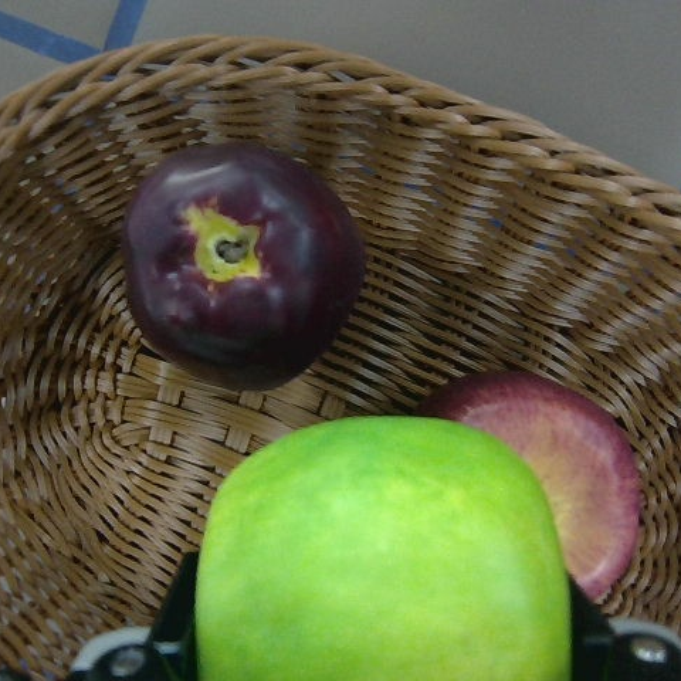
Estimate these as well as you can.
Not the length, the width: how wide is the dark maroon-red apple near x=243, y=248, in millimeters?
Edge to edge, the dark maroon-red apple near x=243, y=248 spans 69 millimeters.
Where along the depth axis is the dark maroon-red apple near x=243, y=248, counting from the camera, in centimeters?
Relative to the camera, the dark maroon-red apple near x=243, y=248 sits at a depth of 17.6 centimeters.
